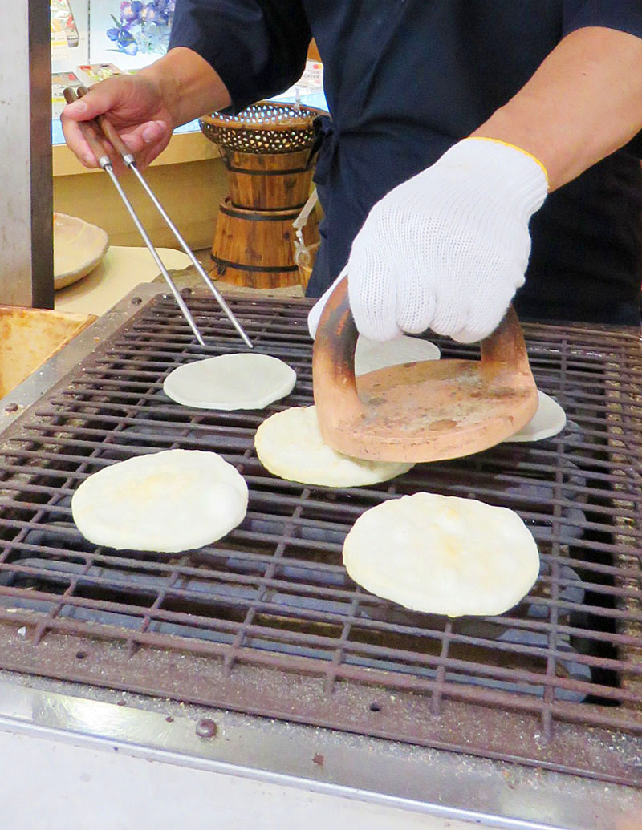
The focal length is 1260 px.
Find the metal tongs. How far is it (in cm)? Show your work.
Pixel: (131, 163)
Endpoints: (68, 87), (250, 348)
Size in the image = √((250 − 68)² + (348 − 87)²) = 318 px
Physical size ≈ 27.6 cm
Distance from the camera = focal length × physical size / size in the image = 1260 × 27.6 / 318 = 109.4 cm
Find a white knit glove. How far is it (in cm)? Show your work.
Pixel: (446, 244)
Endpoints: (313, 336), (532, 157)
Size in the image = √((532 − 313)² + (336 − 157)²) = 283 px
Physical size ≈ 19.7 cm
Distance from the camera = focal length × physical size / size in the image = 1260 × 19.7 / 283 = 87.7 cm
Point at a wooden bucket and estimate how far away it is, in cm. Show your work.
Pixel: (258, 245)
Endpoints: (213, 244), (317, 240)
Size in the image = √((317 − 213)² + (244 − 240)²) = 104 px
Physical size ≈ 18.3 cm
Distance from the camera = focal length × physical size / size in the image = 1260 × 18.3 / 104 = 221.7 cm
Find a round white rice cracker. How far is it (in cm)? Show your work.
Pixel: (443, 554)
Endpoints: (345, 543), (538, 566)
Size in the image = √((538 − 345)² + (566 − 543)²) = 194 px
Physical size ≈ 12.8 cm
Distance from the camera = focal length × physical size / size in the image = 1260 × 12.8 / 194 = 83.1 cm
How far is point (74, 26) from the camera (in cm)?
233.1
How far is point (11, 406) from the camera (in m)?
0.974
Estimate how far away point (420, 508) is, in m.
0.868
